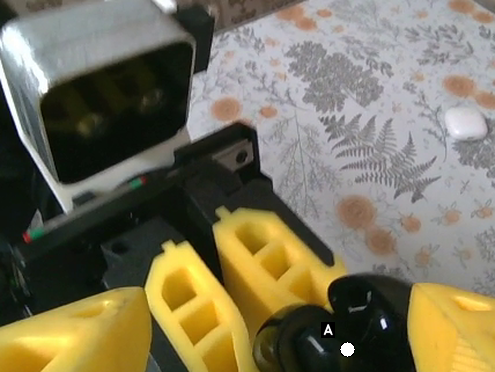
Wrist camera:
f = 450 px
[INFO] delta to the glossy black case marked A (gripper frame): 1.6 cm to the right, 1.8 cm down, 0.4 cm forward
